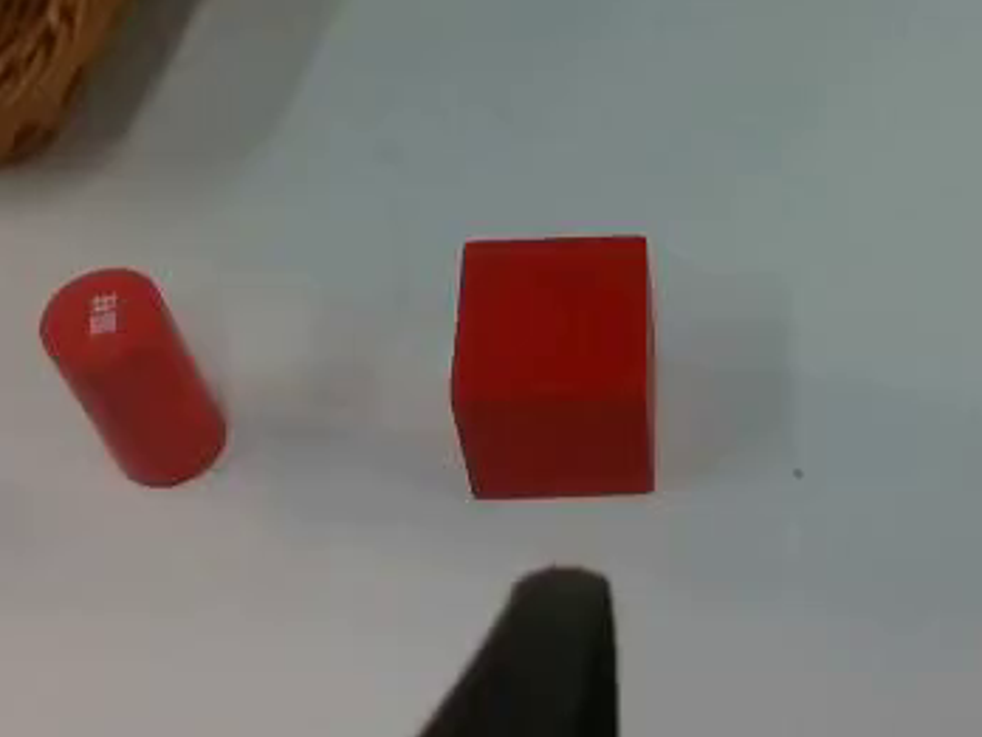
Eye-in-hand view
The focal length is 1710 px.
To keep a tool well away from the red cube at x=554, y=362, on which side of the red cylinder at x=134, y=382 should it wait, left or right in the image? left
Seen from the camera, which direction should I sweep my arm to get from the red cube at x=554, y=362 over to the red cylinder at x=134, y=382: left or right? left
